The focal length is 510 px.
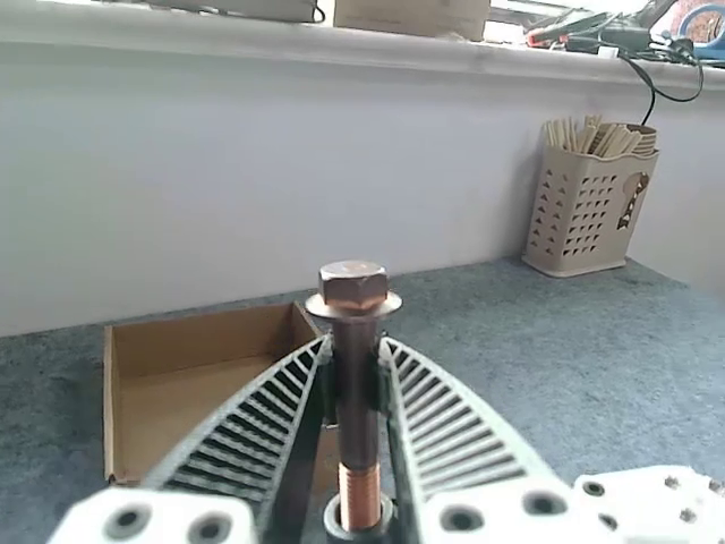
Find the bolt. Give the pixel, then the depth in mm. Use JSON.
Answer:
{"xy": [352, 385], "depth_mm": 115}

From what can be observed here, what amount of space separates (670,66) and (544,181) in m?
0.226

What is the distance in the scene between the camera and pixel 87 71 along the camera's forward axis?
0.392 meters

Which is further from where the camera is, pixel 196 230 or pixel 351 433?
pixel 196 230

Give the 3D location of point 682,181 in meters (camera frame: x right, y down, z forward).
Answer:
(0.487, -0.136, 0.783)

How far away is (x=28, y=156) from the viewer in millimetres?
397

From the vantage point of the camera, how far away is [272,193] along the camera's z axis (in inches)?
19.77

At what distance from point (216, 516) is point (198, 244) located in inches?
17.54

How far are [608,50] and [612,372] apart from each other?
1.343ft

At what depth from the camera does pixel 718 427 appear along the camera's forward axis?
1.354ft

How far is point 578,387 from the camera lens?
44.8cm

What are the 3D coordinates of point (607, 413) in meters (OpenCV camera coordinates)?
(0.199, 0.116, 0.419)

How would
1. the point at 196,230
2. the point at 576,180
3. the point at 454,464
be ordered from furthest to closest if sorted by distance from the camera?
the point at 576,180 > the point at 196,230 > the point at 454,464

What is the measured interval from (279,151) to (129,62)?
0.142 m

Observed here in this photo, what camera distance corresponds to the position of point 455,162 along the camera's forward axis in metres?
0.591

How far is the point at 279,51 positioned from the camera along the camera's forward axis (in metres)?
0.436

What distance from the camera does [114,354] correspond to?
14.72 inches

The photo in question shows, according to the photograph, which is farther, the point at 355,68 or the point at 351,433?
the point at 355,68
